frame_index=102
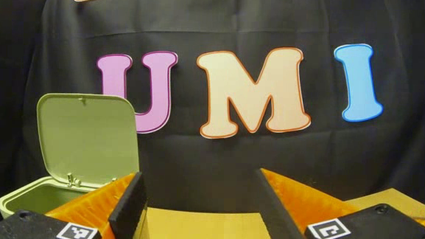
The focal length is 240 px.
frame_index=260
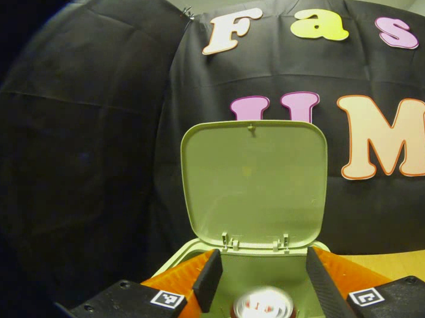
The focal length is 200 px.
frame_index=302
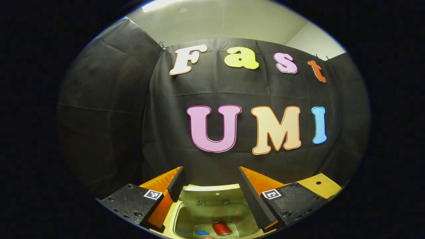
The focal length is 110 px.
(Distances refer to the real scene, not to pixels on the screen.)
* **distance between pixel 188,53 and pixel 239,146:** 803mm
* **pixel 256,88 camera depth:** 549mm
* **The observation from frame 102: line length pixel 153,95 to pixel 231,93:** 244mm
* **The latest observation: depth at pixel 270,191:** 63mm
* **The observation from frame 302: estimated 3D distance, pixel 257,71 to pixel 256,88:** 143mm
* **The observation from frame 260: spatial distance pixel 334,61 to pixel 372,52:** 169mm
